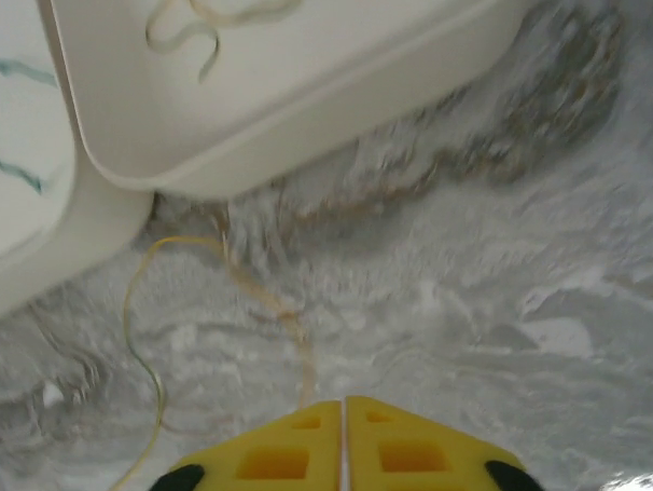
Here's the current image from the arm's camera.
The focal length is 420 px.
Question: is the gripper right of the white tray near (300, 83)
Answer yes or no.
Answer: Yes

Question: In the gripper's own coordinates, how far up or down is the white tray near (300, 83) from its approach axis in inches? Number only. Positive means down.
Answer: -2.3

Question: Estimate depth: the white tray near (300, 83). Report lengths in inches. Number only.
Answer: 10.8

